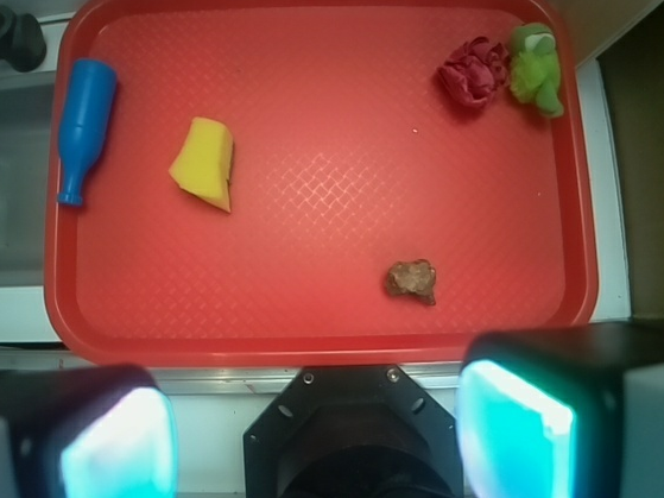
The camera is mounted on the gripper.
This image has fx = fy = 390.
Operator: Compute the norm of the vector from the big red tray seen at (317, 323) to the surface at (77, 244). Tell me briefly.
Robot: 0.190 metres
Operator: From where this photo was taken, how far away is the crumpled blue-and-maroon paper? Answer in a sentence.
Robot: I can't answer that: there isn't a crumpled blue-and-maroon paper in the photo.
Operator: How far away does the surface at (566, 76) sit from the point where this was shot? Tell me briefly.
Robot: Somewhere near 0.300 metres.
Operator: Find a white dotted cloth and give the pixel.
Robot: I don't see any white dotted cloth in this image.
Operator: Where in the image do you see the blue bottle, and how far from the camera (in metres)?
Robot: (82, 127), 0.268 metres
